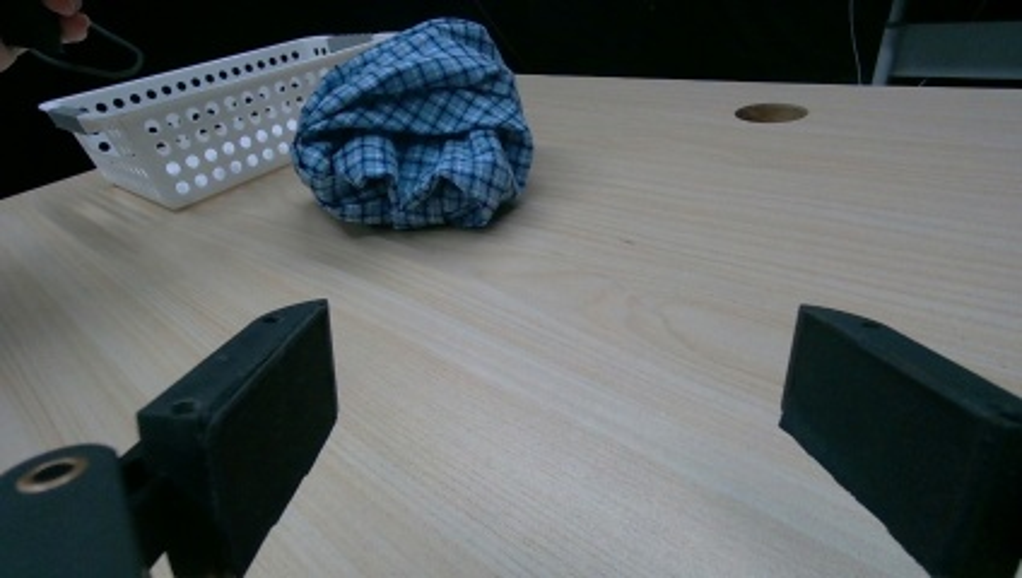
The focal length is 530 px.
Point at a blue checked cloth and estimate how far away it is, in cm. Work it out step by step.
Pixel: (413, 138)
Edges: (299, 128), (523, 120)
Span in the image = √((523 − 299)² + (128 − 120)²) = 224 px
Actual span ≈ 12.5 cm
Distance = focal length × actual span / span in the image = 530 × 12.5 / 224 = 29.6 cm
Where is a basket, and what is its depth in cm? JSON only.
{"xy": [181, 131], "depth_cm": 36.7}
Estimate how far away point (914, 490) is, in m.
0.070
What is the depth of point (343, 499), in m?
0.157
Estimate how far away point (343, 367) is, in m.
0.209
